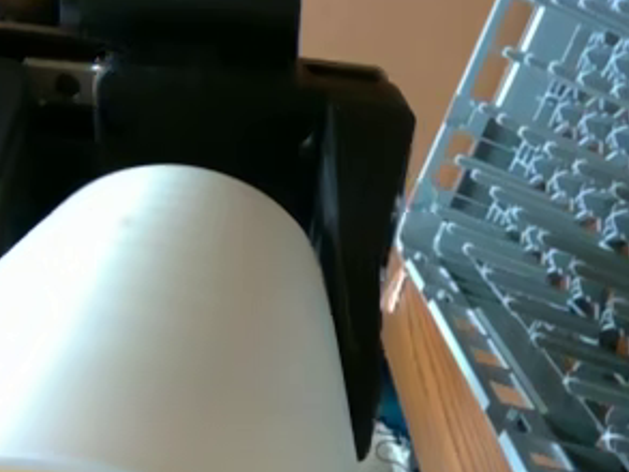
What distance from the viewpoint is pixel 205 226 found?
0.11 m

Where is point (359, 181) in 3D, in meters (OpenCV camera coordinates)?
(0.010, -0.012, 0.152)

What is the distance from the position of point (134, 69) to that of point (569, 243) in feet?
1.45

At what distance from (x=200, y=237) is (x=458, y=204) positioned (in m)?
0.64

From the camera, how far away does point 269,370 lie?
83 mm

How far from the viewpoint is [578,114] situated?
0.60m

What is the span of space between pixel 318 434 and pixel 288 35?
0.11 meters

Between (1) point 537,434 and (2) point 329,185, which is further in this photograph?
(1) point 537,434

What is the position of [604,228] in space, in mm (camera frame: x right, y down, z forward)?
(221, -6, 517)

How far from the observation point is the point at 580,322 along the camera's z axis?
50.2 cm

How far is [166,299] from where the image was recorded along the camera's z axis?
0.09 meters

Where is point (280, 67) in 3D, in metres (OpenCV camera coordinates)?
(-0.007, -0.039, 0.165)

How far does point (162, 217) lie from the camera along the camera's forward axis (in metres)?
0.11

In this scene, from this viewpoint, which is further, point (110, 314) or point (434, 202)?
point (434, 202)

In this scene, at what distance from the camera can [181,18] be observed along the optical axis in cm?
16.2

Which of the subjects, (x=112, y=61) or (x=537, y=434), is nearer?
(x=112, y=61)

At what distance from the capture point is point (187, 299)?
0.286ft

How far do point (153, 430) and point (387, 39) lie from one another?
834mm

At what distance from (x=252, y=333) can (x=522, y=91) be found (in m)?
0.64

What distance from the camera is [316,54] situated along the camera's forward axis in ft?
2.80

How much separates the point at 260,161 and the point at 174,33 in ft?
0.11

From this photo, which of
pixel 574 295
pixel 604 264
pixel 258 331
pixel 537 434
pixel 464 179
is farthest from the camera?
pixel 464 179

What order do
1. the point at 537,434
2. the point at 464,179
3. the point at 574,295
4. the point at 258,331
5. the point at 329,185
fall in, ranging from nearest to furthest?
the point at 258,331
the point at 329,185
the point at 537,434
the point at 574,295
the point at 464,179
